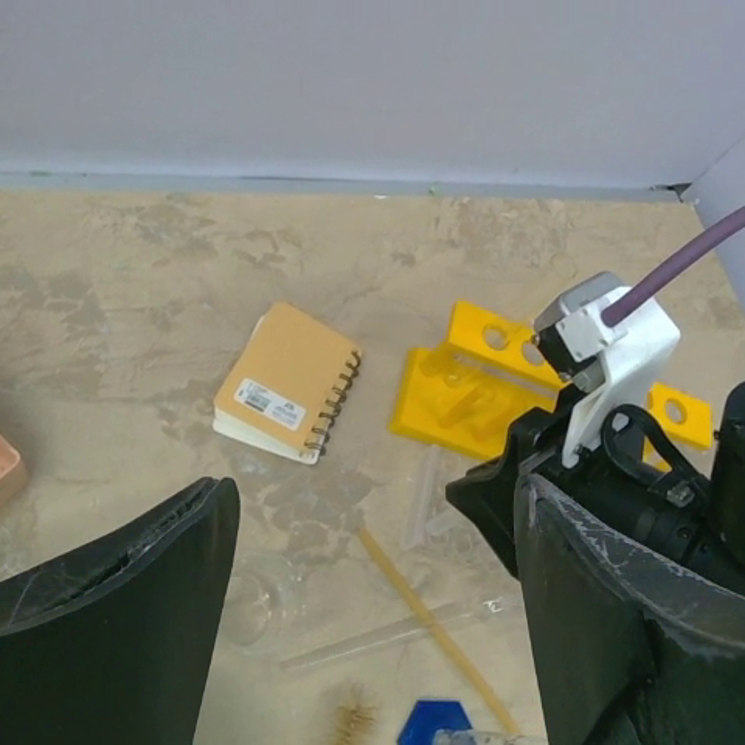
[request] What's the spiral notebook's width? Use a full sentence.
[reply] The real-world width of the spiral notebook is close to 8 cm.
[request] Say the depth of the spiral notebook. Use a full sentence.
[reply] Along the camera's viewing axis, the spiral notebook is 49 cm out.
